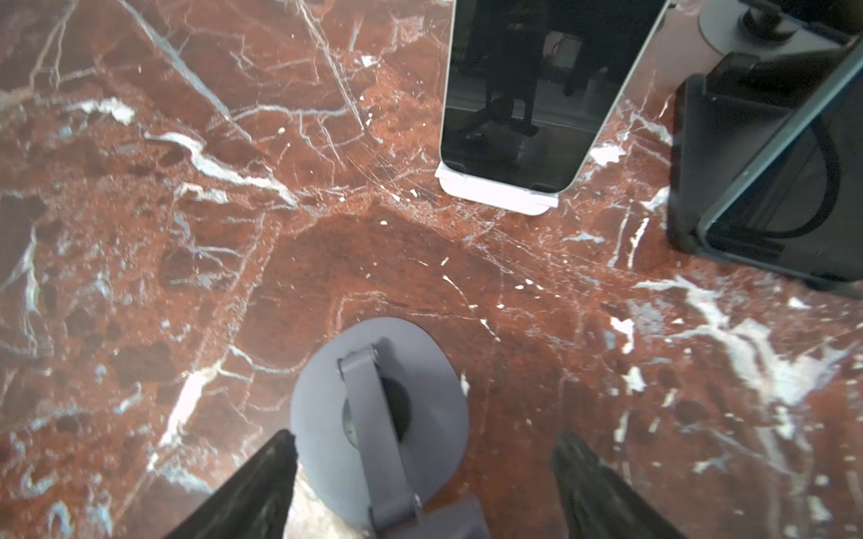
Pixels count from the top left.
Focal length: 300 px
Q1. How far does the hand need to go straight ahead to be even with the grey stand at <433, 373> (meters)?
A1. Something like 0.053 m.

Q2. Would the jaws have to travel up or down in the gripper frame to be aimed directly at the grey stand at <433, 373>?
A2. Move down.

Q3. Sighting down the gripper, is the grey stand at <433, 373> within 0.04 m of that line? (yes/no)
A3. yes

